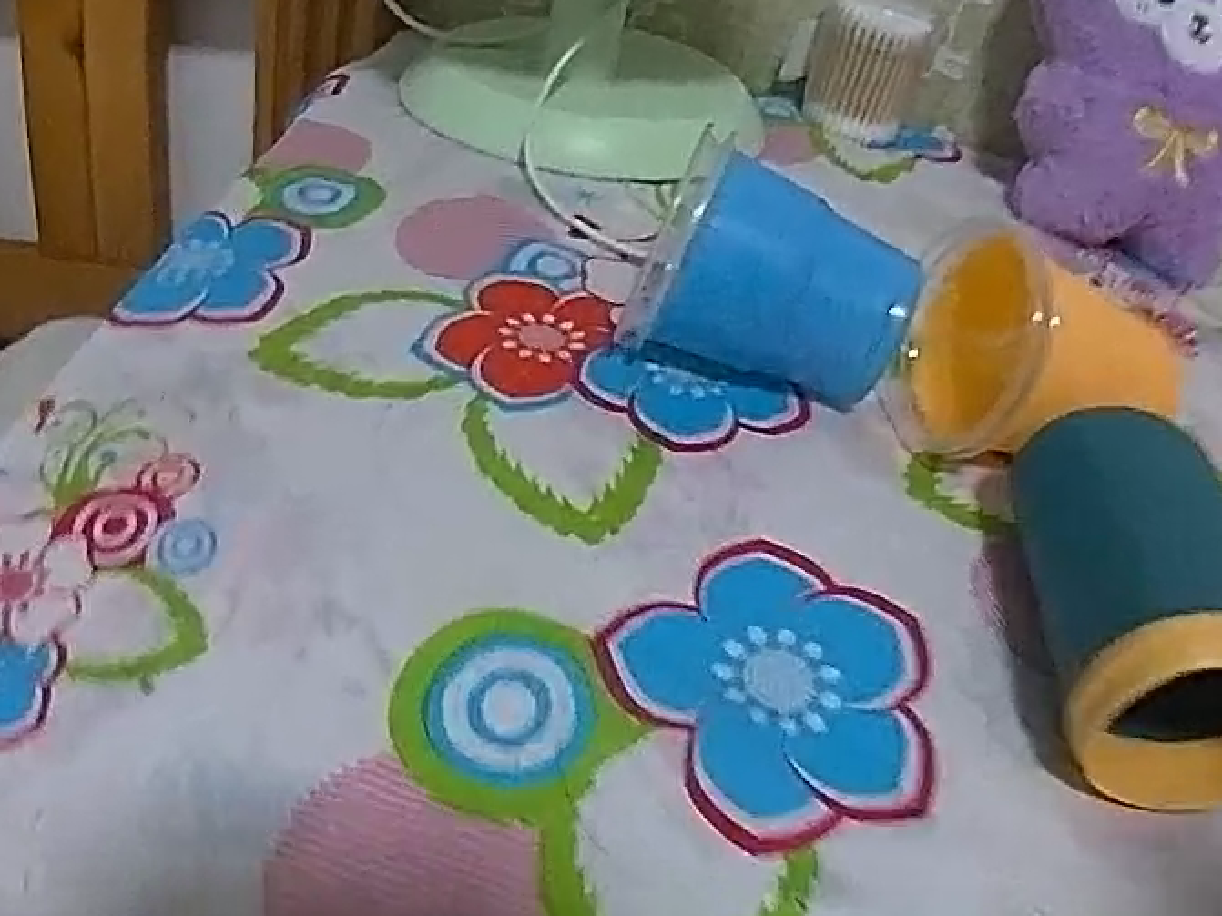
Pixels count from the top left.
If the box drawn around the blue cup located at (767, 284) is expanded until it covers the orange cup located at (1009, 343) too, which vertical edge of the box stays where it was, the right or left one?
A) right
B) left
B
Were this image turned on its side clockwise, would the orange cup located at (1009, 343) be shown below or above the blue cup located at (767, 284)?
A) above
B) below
B
